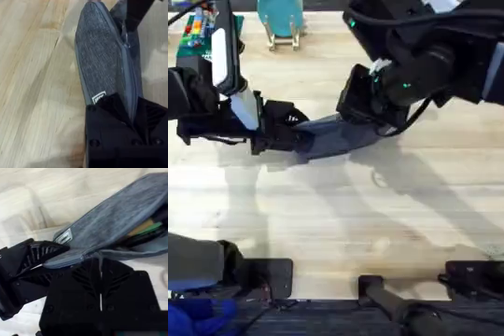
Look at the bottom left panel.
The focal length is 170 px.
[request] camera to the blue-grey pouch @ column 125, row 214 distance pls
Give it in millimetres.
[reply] That's 199 millimetres.
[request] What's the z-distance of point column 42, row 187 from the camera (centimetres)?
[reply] Its depth is about 33.3 centimetres.
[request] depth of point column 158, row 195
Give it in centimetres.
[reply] 19.3 centimetres from the camera.
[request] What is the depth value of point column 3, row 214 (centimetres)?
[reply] It's roughly 41.1 centimetres from the lens.
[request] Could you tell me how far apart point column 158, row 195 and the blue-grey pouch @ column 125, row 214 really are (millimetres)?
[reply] roughly 45 millimetres
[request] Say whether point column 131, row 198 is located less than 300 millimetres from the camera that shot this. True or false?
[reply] true
